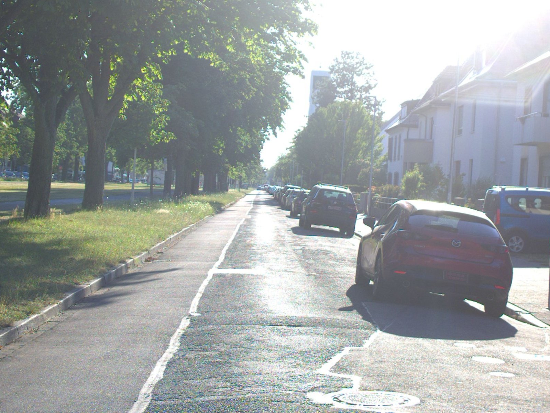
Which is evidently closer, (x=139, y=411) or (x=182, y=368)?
(x=139, y=411)

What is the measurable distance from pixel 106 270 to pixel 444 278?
5.58 m

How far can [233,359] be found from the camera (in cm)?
1036

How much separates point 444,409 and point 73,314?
22.2 feet

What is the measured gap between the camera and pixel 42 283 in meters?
15.2

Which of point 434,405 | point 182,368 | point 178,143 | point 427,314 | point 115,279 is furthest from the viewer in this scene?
point 178,143

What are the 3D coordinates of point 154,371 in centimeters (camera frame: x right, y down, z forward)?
(-99, 134, 964)

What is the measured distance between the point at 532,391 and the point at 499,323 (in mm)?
5820

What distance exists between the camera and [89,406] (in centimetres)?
815

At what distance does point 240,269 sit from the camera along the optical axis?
21186 millimetres

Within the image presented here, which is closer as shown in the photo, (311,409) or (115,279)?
(311,409)

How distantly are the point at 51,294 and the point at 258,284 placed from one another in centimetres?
426

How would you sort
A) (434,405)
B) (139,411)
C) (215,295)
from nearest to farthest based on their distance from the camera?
1. (139,411)
2. (434,405)
3. (215,295)

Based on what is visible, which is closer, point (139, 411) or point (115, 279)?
point (139, 411)

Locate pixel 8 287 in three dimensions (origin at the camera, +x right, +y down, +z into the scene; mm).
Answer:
(-3226, 976, 14222)

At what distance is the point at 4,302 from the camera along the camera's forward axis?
42.7 feet

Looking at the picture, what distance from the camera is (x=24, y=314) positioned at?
12.5 m

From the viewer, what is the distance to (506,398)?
8927 mm

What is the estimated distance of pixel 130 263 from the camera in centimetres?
2088

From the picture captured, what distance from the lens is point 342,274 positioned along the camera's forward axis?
21126 millimetres

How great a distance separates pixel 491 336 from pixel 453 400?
4318 mm

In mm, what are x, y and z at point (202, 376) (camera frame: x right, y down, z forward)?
(-576, 1351, 9422)

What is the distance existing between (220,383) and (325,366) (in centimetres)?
135
